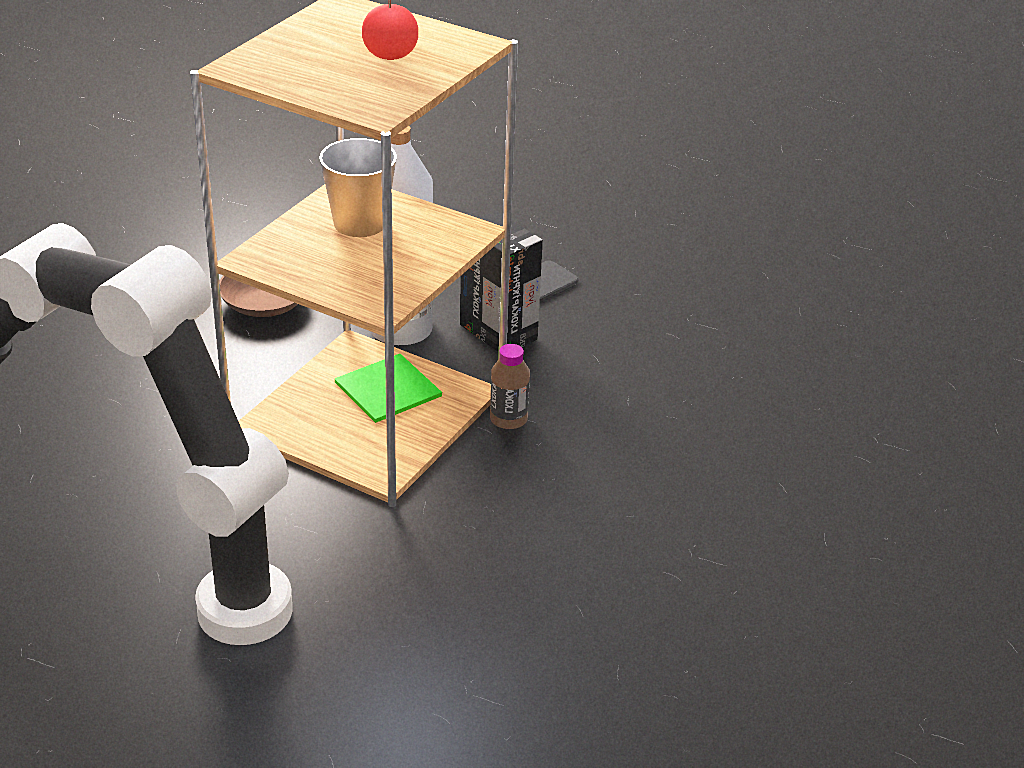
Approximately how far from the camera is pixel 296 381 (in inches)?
82.91

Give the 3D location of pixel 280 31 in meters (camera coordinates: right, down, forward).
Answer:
(-0.263, -0.400, 1.811)

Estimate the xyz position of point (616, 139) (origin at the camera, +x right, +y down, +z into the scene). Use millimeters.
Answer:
(176, -411, 2685)

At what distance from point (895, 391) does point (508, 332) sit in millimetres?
527

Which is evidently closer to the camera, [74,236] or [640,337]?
[74,236]

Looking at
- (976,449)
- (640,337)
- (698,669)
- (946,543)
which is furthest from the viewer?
(640,337)

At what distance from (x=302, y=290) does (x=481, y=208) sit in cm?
70.3

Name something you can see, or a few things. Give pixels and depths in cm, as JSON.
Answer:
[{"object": "bottle", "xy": [509, 388], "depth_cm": 201.8}, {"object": "tile", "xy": [373, 387], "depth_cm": 209.0}]

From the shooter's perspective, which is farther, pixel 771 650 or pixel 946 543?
pixel 946 543

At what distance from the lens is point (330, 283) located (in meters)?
1.850

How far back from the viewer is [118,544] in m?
1.863

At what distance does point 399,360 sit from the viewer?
2.139m

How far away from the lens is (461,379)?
6.959 feet

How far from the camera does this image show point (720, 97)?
2820mm

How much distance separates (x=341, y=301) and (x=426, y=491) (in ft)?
0.910

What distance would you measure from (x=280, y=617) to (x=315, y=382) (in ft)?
1.452

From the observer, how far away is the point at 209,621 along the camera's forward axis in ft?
5.678

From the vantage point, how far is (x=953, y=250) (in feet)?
8.001
